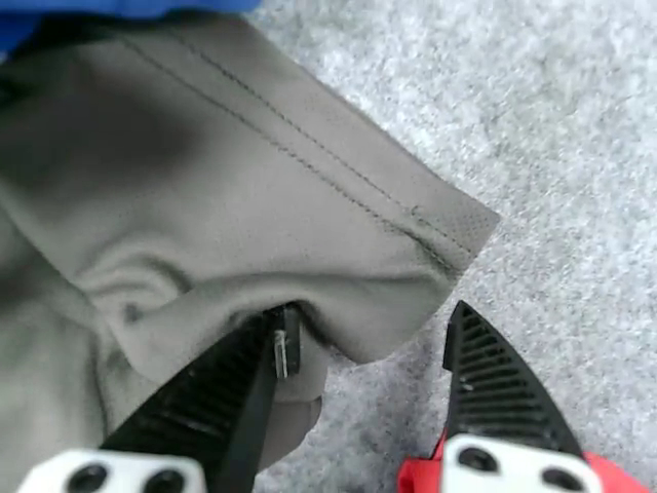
What is the distance between the spot at pixel (336,200) and the grey shirt at (205,205), measured point to point? In mm, please. Digits only. Answer: 34
What is the distance between the camera and the grey shirt at (205,205)? In mm, please. Digits only. Answer: 118
Let me know the depth of the spot at pixel (119,385). In mm, please. Digits only. Answer: 124
